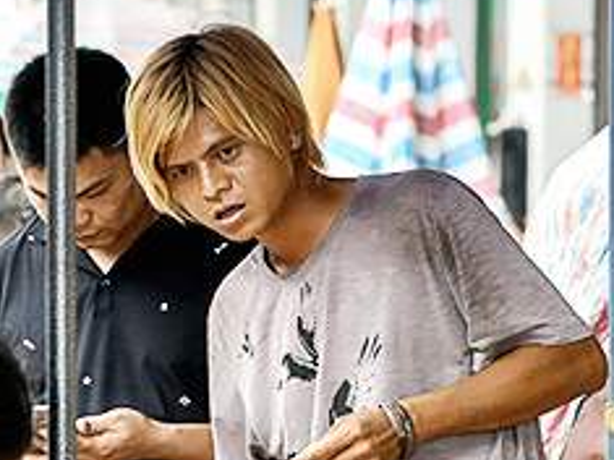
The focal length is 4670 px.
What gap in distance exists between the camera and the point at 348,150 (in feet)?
60.8

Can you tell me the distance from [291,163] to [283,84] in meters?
0.15

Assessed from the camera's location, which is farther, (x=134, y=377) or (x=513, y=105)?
(x=513, y=105)

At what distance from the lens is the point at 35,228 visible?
844cm

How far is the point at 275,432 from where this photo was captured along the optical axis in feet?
25.1

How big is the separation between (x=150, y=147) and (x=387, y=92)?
11151 mm

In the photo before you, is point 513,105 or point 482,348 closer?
point 482,348

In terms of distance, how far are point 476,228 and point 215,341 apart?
22.7 inches

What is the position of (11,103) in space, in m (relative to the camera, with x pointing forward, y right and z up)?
(8.23, -0.52, 0.22)

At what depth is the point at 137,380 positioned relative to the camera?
8.12m

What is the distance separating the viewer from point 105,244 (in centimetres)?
815

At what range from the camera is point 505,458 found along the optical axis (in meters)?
7.45

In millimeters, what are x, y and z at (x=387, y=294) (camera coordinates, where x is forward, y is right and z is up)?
(7390, 128, -101)

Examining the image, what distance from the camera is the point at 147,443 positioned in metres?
7.85

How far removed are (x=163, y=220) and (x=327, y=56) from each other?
44.0ft

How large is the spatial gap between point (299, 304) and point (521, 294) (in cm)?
38

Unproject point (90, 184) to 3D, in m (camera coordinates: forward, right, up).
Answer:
(8.05, -0.37, 0.08)

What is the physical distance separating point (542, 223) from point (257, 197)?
13.6 feet

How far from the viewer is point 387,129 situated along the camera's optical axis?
1846 centimetres

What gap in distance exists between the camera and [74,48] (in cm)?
672
